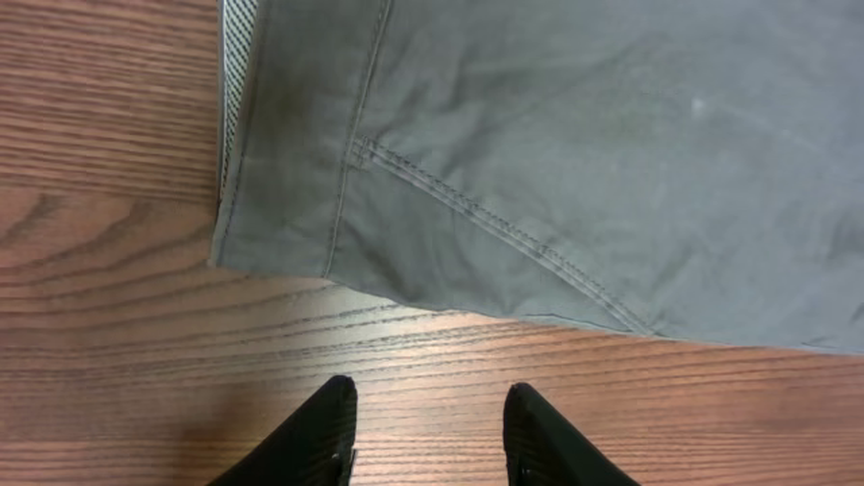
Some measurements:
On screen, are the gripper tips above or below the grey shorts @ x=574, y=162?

below

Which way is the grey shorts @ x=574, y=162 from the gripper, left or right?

right

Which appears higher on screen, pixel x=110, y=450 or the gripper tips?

the gripper tips

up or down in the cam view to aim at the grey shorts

up

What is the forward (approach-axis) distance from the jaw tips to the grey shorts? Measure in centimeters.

10.1cm

